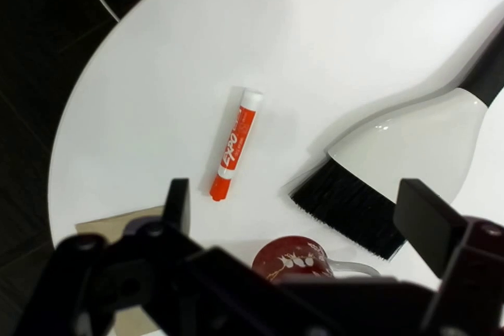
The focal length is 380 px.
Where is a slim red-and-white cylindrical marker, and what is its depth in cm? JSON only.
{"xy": [252, 96], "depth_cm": 36.4}
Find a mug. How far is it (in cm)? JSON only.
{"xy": [292, 256], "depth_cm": 40.6}
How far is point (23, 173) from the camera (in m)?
1.126
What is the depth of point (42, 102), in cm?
105.4
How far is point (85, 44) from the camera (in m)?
1.006
